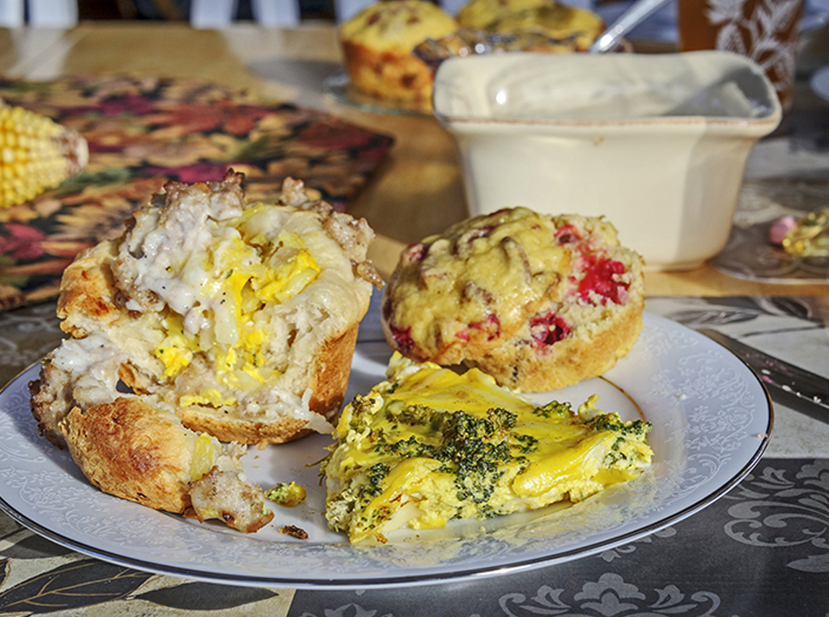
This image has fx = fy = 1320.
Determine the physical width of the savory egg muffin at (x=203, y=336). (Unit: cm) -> 7.7cm
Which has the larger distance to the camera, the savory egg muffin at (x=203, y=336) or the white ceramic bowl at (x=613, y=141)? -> the white ceramic bowl
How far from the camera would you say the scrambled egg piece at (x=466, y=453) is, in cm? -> 34.0cm
